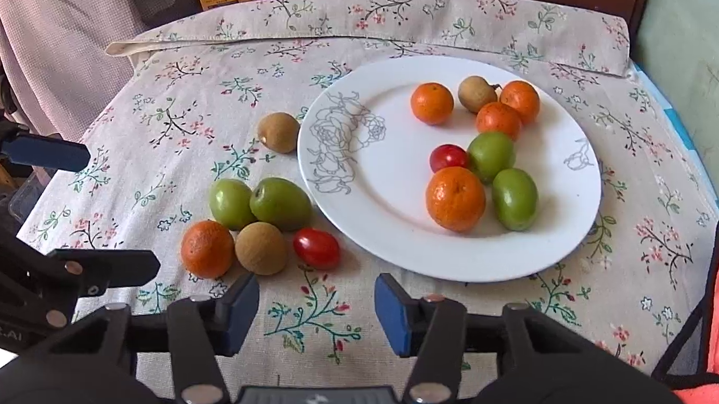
**From the camera's view, does putting your hand on the left side of the cherry tomato at (316, 247) and pushing move the cherry tomato at (316, 247) toward the orange at (455, 195)?**
yes

**To switch this shot from landscape to portrait, suppose you rotate it a quarter turn to the right, clockwise. Would the cherry tomato at (316, 247) then sit above or below the orange at (455, 195)?**
above

